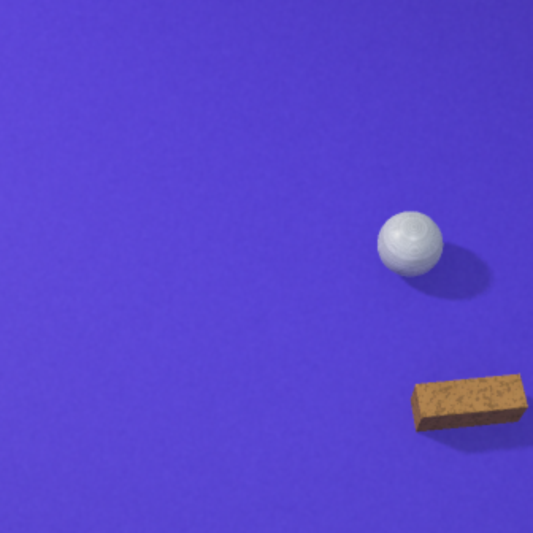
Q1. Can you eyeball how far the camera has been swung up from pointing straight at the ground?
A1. 30 deg.

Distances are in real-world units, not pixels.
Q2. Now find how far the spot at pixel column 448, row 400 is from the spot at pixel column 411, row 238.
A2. 164 millimeters.

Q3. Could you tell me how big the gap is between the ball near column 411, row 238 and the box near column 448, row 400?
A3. 121 millimeters.

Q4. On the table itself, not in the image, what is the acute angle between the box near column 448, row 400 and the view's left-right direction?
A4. 5 deg.

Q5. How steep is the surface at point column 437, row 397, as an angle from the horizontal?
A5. 0 deg.

